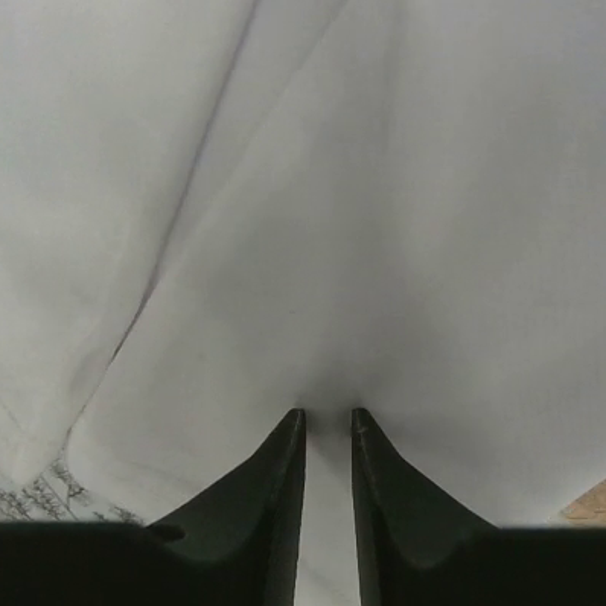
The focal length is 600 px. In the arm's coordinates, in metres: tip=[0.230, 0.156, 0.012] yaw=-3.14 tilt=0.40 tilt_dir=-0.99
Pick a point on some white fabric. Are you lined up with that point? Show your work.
White fabric: at (509, 223)
Where the gripper would land: (327, 419)
Gap right in the picture ≈ 0.036 m
Gap up in the picture ≈ 0.055 m
Picture right, in the arm's axes = (cos(yaw), sin(yaw)) = (cos(-3.14), sin(-3.14)) = (-1.000, -0.002)
Picture up, in the arm's axes = (-sin(yaw), cos(yaw)) = (0.002, -1.000)
Move = gap right × picture right + gap up × picture up = 0.036 × (-1.000, -0.002) + 0.055 × (0.002, -1.000) = (-0.036, -0.055) m
New position = tip + move = (0.230, 0.156) + (-0.036, -0.055) = (0.194, 0.101) m
Length of the move = √((-0.036)² + (-0.055)²) = 0.066 m
Lined up (within 0.02 m)? 0.066 ≥ 0.02, so no
